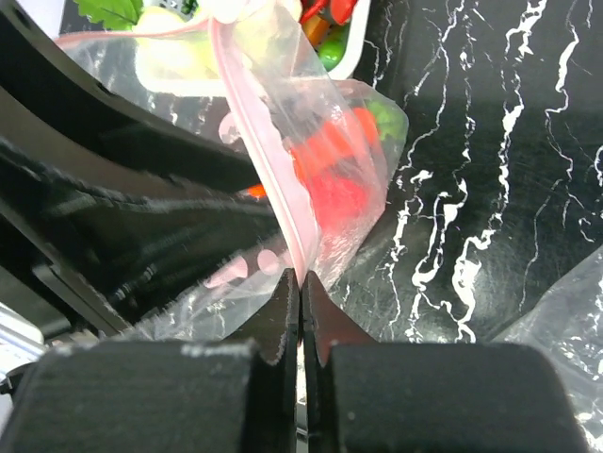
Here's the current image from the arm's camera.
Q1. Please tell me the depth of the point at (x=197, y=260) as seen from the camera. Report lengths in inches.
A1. 6.2 inches.

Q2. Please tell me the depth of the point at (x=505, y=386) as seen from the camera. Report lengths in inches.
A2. 1.3 inches.

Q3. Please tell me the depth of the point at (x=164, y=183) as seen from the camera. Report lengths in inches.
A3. 5.1 inches.

